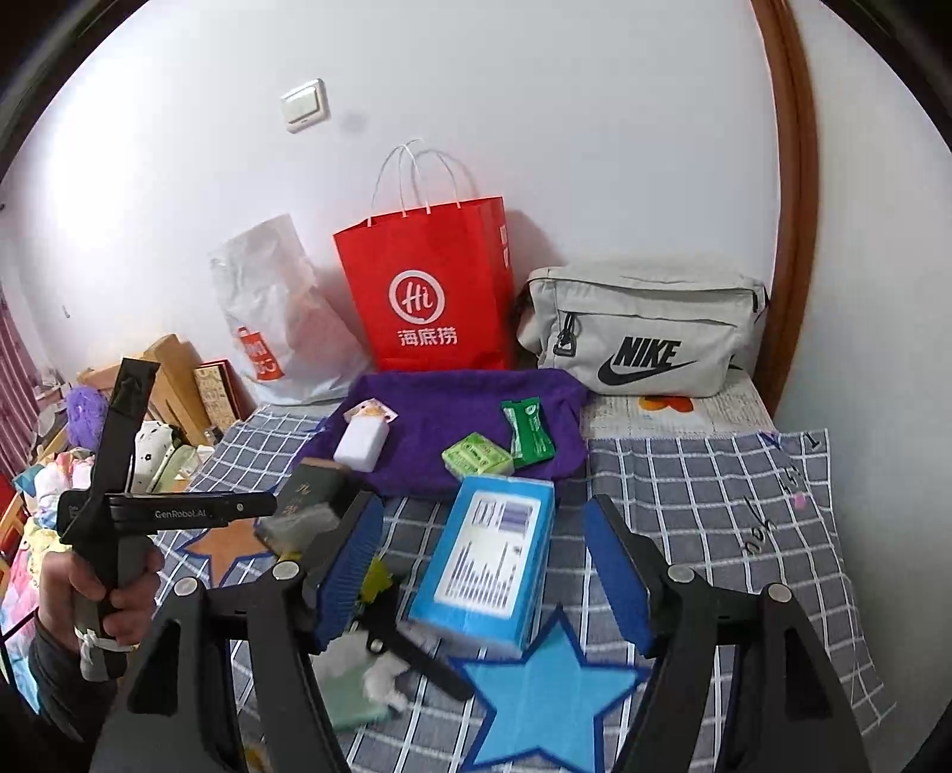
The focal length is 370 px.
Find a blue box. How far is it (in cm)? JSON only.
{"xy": [485, 559], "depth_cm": 28.3}
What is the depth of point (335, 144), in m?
0.47
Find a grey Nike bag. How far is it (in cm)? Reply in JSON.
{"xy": [643, 333], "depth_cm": 44.7}
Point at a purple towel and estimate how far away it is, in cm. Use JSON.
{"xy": [453, 417], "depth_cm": 52.2}
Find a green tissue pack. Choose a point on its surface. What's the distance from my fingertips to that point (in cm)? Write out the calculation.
Where the fingertips would meet: pixel (486, 506), depth ≈ 12.9 cm
Green tissue pack: pixel (478, 456), depth ≈ 42.0 cm
Forward = object depth - fingertip depth = 42.0 - 12.9 = 29.1 cm
Right of the fingertips ≈ -0.8 cm
Down from the fingertips ≈ 2.3 cm
Total distance = √(forward² + right² + down²) = √(29.1² + (-0.8)² + 2.3²) = 29.2 cm
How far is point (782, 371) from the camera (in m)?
0.52
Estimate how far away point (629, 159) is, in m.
0.43
